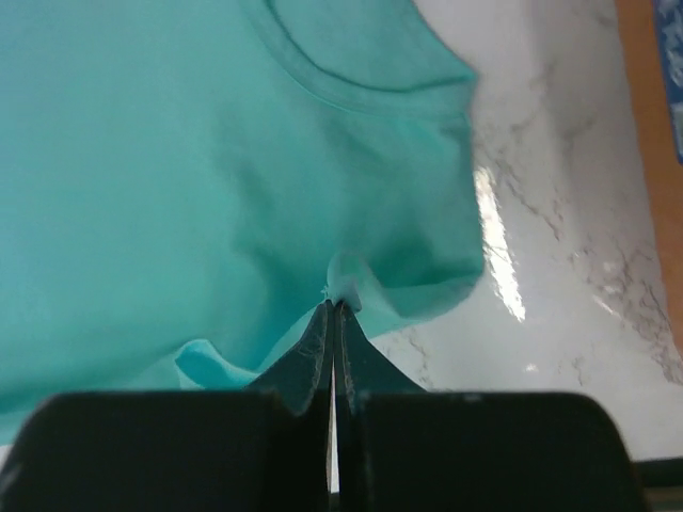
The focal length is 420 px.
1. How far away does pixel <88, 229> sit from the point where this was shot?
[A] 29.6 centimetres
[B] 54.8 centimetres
[A]
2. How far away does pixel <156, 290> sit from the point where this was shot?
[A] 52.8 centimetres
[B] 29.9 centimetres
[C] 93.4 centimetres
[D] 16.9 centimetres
[B]
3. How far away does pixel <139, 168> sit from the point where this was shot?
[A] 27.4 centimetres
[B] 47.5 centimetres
[A]
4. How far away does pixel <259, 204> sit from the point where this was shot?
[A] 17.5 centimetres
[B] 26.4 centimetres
[B]
